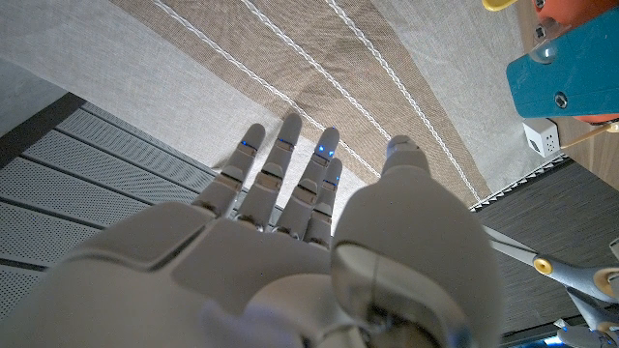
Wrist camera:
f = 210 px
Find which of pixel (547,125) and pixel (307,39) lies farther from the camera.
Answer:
Pixel (547,125)
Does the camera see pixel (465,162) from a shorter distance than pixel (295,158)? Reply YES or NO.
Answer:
NO
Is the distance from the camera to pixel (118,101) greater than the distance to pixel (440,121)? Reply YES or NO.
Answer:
NO
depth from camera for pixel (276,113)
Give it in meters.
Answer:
~0.591 meters
